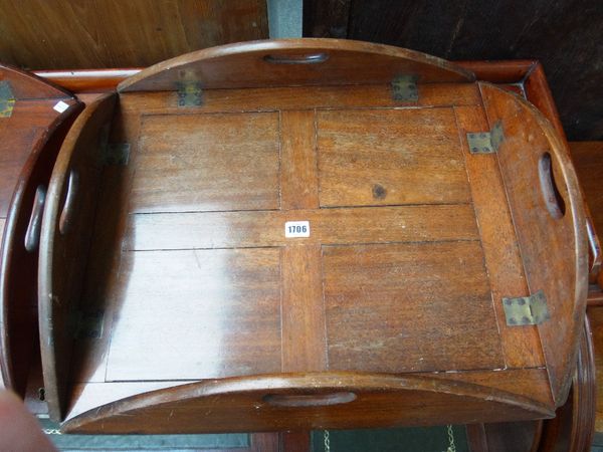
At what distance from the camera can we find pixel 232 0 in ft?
3.73

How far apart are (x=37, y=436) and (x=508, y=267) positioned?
769 mm

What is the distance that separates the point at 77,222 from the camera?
84 centimetres

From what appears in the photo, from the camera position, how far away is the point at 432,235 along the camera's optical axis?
2.86ft

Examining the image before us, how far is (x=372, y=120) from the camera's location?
958 mm

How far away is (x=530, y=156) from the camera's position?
32.8 inches

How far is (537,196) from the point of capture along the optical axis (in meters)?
0.81

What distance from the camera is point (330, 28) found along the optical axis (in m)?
1.17

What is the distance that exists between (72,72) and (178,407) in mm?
805

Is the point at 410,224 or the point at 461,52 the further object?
the point at 461,52

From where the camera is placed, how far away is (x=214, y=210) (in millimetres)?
892

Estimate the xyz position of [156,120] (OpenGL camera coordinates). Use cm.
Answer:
(-30, 22, -97)

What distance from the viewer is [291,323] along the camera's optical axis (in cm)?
80

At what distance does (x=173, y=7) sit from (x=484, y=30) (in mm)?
788

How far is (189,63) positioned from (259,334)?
52 cm

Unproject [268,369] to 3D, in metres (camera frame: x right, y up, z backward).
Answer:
(-0.05, -0.24, -0.77)

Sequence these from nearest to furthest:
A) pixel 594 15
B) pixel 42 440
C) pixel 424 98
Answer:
pixel 42 440
pixel 424 98
pixel 594 15

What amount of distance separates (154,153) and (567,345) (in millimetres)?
806

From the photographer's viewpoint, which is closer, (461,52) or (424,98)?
(424,98)

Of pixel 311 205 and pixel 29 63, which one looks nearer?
pixel 311 205

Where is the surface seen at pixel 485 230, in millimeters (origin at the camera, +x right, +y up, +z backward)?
(344, -8, -876)

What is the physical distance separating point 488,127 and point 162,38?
854mm

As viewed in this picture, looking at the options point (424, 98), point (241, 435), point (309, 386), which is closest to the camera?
point (309, 386)
